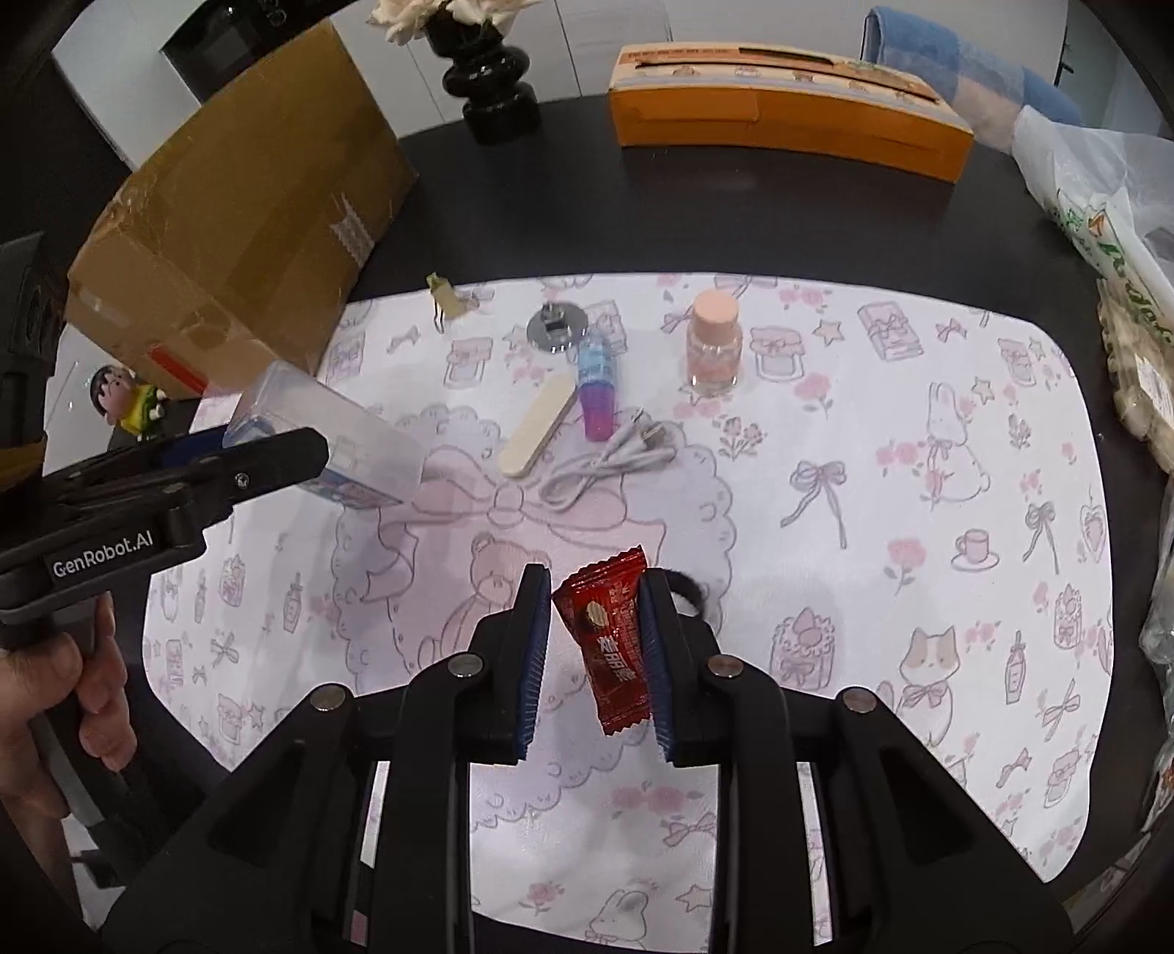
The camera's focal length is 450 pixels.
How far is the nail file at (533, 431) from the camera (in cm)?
24.8
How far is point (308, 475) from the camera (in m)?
0.139
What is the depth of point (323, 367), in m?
0.308
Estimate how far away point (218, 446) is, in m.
0.152
